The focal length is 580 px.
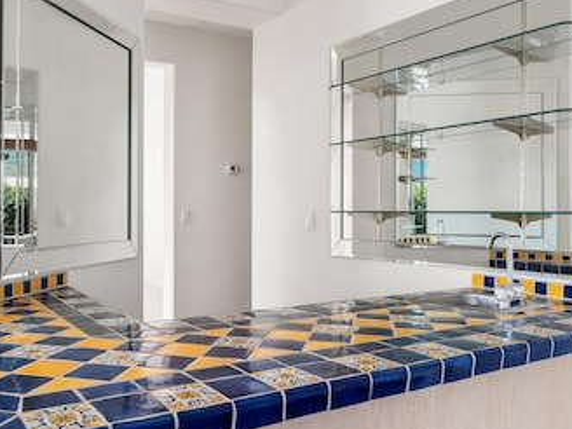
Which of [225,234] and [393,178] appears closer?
[393,178]

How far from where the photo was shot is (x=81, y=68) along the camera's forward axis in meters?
2.41

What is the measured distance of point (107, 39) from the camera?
8.57 ft

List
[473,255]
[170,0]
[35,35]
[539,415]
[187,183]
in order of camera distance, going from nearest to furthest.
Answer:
[539,415]
[35,35]
[473,255]
[170,0]
[187,183]

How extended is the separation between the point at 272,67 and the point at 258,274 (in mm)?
1342

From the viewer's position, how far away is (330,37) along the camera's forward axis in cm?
329

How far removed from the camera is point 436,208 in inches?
110

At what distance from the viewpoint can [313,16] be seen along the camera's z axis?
3.41 m

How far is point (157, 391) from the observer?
1.03 metres

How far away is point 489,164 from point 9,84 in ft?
6.46

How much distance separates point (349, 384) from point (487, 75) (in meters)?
1.88

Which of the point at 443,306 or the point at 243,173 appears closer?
the point at 443,306

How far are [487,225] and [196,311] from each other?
282 cm

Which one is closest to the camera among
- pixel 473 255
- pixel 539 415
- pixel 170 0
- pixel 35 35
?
pixel 539 415

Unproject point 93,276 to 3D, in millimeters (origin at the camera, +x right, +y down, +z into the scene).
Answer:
(-872, 279, 2542)

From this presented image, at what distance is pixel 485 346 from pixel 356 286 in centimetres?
169

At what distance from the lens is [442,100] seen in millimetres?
2793

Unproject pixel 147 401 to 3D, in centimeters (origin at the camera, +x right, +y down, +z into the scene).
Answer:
(-24, 32, 97)

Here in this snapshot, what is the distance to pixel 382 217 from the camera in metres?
3.04

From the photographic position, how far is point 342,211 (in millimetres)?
3245

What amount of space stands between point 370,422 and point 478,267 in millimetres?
1352

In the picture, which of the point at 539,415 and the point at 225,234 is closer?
the point at 539,415

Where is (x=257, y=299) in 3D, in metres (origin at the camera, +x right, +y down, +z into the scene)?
(-0.20, 0.56, 3.82)
